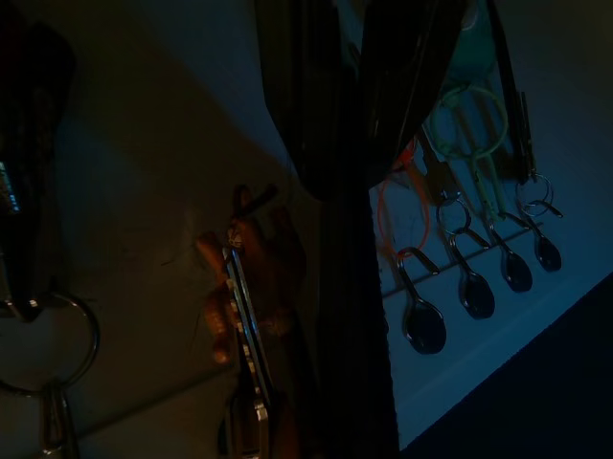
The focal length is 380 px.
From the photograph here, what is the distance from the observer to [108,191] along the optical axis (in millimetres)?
116

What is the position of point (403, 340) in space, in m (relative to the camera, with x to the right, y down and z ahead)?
(0.042, 0.046, 0.166)

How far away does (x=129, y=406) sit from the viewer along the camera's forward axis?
10.9 cm

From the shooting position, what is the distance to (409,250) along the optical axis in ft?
0.58

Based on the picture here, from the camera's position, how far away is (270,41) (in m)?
0.07

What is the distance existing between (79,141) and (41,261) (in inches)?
1.63

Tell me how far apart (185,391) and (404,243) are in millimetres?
111

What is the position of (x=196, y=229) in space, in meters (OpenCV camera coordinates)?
(-0.037, -0.003, 0.127)

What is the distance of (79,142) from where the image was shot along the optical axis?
11.4 centimetres

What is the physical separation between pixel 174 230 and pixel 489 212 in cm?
17.5

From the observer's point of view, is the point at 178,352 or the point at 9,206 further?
the point at 178,352

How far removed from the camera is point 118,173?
0.390ft

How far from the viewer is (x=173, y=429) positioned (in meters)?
0.11

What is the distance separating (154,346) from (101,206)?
0.05 meters

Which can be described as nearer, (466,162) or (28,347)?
(28,347)

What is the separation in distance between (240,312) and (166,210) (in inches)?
1.68

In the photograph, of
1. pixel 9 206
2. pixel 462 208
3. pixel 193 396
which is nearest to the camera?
pixel 9 206

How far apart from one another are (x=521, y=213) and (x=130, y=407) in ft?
0.77

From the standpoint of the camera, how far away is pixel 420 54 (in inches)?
2.61

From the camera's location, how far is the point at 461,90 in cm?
20.5

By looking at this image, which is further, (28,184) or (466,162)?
(466,162)

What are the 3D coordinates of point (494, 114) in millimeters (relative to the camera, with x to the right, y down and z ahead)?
(114, -75, 229)

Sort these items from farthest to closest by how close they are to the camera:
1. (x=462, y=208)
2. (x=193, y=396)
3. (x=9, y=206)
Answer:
(x=462, y=208) > (x=193, y=396) > (x=9, y=206)
